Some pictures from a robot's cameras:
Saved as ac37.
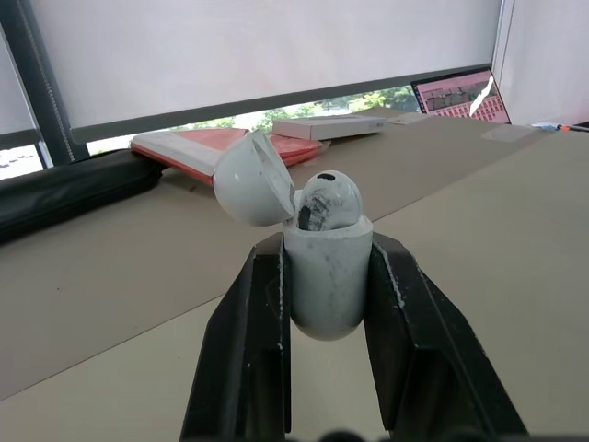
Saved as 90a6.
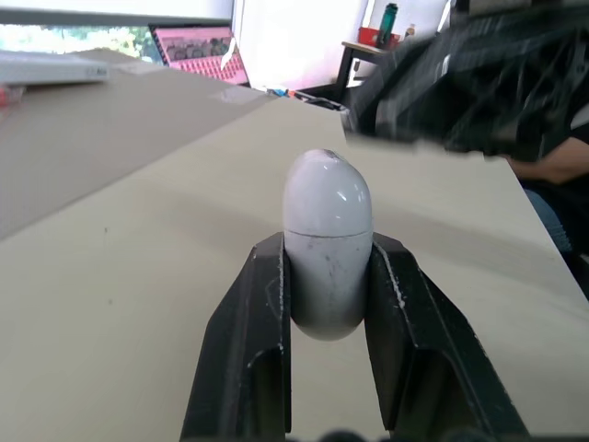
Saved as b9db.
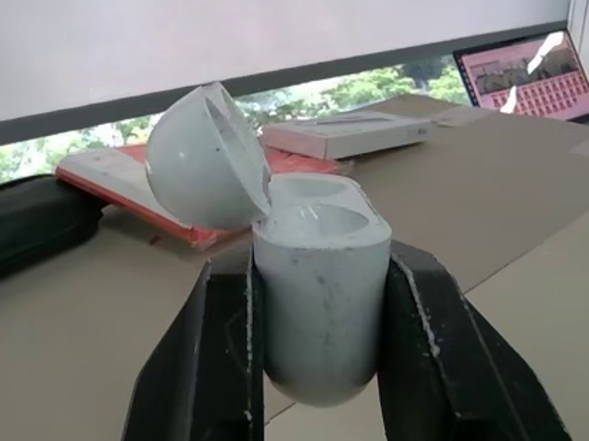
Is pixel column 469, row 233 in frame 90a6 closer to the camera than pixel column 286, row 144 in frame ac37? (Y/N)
Y

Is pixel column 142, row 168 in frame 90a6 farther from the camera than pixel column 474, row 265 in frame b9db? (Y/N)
N

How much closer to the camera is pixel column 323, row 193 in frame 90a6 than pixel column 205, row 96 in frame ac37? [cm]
65.9

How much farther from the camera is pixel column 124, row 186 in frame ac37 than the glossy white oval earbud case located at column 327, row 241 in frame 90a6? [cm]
33.0

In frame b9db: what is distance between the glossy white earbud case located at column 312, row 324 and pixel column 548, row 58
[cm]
123.3

